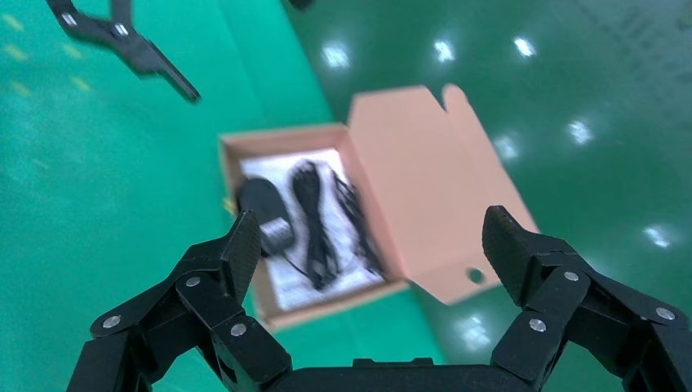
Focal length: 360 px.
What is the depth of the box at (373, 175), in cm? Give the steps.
Physical span ≈ 29.3 cm
Edge pixels: (355, 95), (401, 289)
Span in pixels = √((401 − 355)² + (289 − 95)²) = 199 px
Depth = focal length × physical span ÷ span in pixels = 360 × 29.3 ÷ 199 = 53.0 cm
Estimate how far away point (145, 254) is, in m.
0.409
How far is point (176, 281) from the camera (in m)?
0.101
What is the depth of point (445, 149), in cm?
55.6
